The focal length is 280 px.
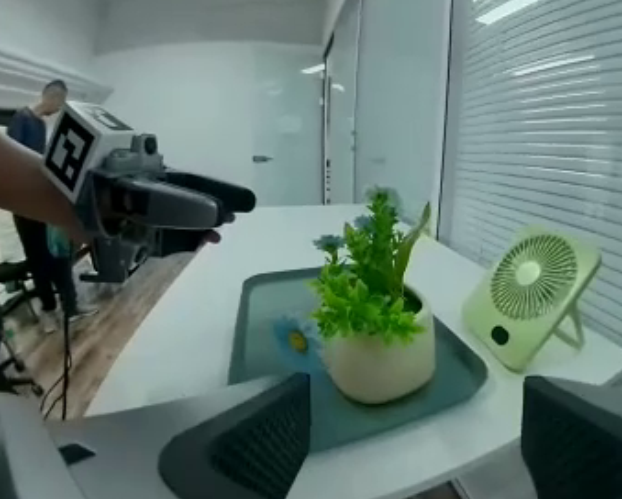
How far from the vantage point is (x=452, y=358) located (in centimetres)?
27.9

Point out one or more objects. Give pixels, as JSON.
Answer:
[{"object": "pot", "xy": [378, 358]}, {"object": "tray", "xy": [265, 314]}]

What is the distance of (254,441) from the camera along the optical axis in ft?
0.218

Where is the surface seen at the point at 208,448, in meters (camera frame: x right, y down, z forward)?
(-0.025, 0.041, 0.055)

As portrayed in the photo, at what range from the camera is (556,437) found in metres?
0.043

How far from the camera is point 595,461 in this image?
0.098 feet

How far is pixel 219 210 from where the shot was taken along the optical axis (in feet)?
0.797

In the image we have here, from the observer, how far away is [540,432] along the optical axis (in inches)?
2.02

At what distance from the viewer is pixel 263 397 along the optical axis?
7.3 centimetres

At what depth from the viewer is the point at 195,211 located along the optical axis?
236 millimetres

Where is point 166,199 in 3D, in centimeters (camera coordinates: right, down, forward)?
(-11.5, -3.8, 22.5)
